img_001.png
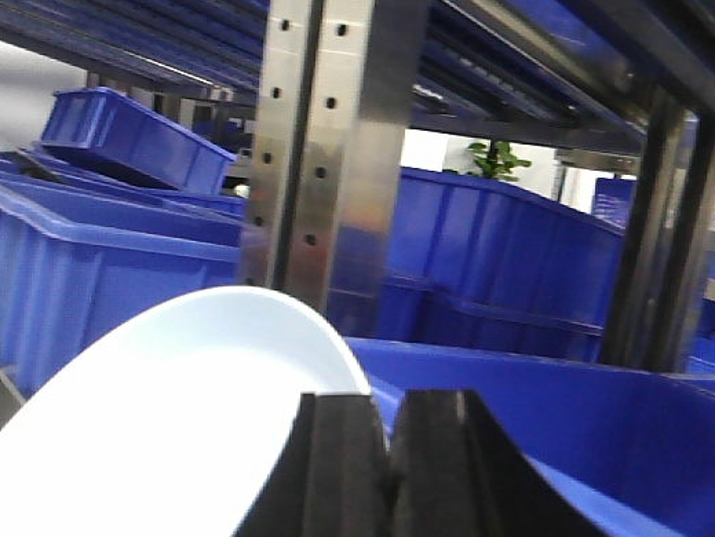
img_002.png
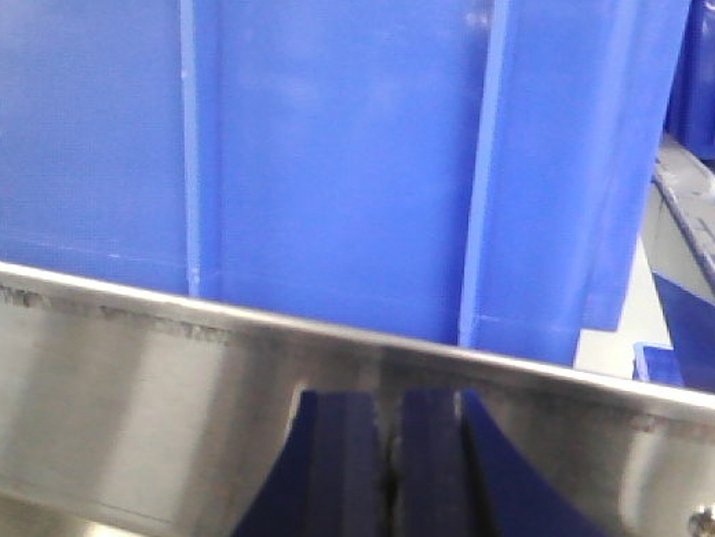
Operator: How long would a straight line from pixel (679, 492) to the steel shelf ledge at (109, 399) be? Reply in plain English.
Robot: Straight-line distance, pixel (679, 492) to the steel shelf ledge at (109, 399): 15.5 cm.
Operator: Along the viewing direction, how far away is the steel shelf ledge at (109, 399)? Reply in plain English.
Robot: The camera's distance to the steel shelf ledge at (109, 399) comes out to 20.5 cm.
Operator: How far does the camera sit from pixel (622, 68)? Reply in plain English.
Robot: As far as I can tell, pixel (622, 68) is 15.6 cm from the camera.
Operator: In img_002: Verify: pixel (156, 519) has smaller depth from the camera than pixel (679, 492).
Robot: no
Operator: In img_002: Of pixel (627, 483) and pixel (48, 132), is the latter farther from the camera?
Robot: yes
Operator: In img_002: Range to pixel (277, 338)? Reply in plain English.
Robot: The depth at pixel (277, 338) is 19.0 cm.
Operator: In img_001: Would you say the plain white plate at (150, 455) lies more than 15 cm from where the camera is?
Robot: yes
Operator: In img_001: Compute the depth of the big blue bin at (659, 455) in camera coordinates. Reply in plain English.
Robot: Along the camera's viewing axis, the big blue bin at (659, 455) is 68.7 cm out.
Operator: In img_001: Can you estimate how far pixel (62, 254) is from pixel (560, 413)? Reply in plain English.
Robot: The actual distance between pixel (560, 413) and pixel (62, 254) is close to 46.0 cm.
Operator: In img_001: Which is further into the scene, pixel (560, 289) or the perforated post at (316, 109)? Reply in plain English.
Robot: Between pixel (560, 289) and the perforated post at (316, 109), the object deeper in the scene is pixel (560, 289).
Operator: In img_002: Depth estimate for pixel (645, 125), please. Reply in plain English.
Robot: Seen from the camera, pixel (645, 125) lies at a depth of 16.6 cm.
